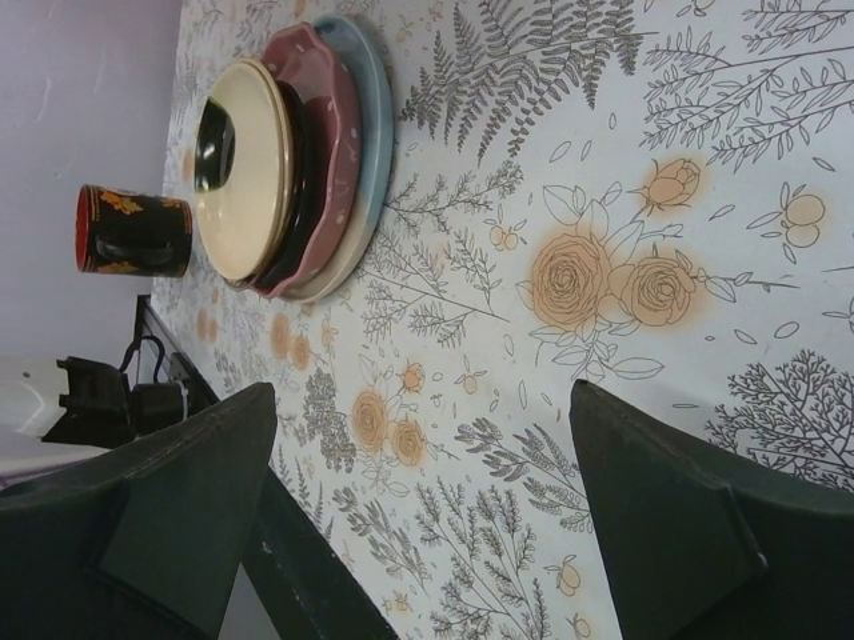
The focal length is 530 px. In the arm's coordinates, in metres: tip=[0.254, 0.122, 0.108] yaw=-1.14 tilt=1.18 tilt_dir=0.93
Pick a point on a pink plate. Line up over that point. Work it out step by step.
Pink plate: at (300, 60)
Where the gripper would land: (608, 384)
Error right in the picture ≈ -0.218 m
Error up in the picture ≈ 0.227 m
Picture right, in the arm's axes = (cos(yaw), sin(yaw)) = (cos(-1.14), sin(-1.14)) = (0.418, -0.909)
Picture up, in the arm's axes = (-sin(yaw), cos(yaw)) = (0.909, 0.418)
Move = error right * picture right + error up * picture up = -0.218 * (0.418, -0.909) + 0.227 * (0.909, 0.418) = (0.115, 0.293) m
New position = tip + move = (0.254, 0.122) + (0.115, 0.293) = (0.369, 0.415) m
Distance to move = sqrt(0.115^2 + 0.293^2) = 0.315 m
Lined up to begin with (within 0.02 m)? 0.315 >= 0.02, so no
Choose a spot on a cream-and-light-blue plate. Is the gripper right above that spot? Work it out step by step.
Cream-and-light-blue plate: at (339, 32)
Where the gripper would land: (608, 384)
Error right in the picture ≈ -0.179 m
Error up in the picture ≈ 0.232 m
Picture right, in the arm's axes = (cos(yaw), sin(yaw)) = (cos(-1.14), sin(-1.14)) = (0.418, -0.909)
Picture up, in the arm's axes = (-sin(yaw), cos(yaw)) = (0.909, 0.418)
Move = error right * picture right + error up * picture up = -0.179 * (0.418, -0.909) + 0.232 * (0.909, 0.418) = (0.136, 0.260) m
New position = tip + move = (0.254, 0.122) + (0.136, 0.260) = (0.390, 0.382) m
Distance to move = sqrt(0.136^2 + 0.260^2) = 0.293 m
Lined up (within 0.02 m)? 0.293 >= 0.02, so no
